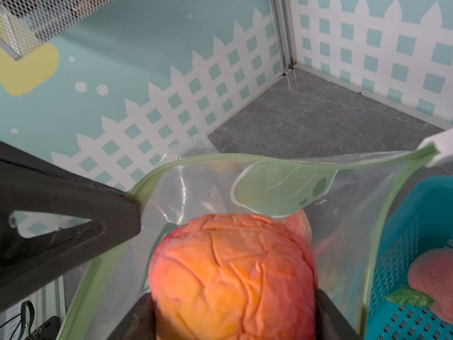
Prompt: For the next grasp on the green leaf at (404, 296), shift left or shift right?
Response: right

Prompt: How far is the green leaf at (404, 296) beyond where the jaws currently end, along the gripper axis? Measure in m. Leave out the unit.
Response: 0.13

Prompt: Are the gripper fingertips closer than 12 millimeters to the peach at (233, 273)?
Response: No.

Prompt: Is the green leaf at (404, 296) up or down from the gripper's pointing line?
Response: down

